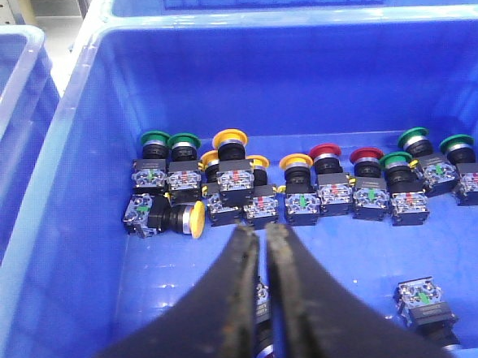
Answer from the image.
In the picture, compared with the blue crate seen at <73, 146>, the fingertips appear lower.
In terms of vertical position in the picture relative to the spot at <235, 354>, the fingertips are further up.
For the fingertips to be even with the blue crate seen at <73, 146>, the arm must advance 18.9 cm.
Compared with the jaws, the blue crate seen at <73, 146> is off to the left.
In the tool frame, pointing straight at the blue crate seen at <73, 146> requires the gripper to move down.
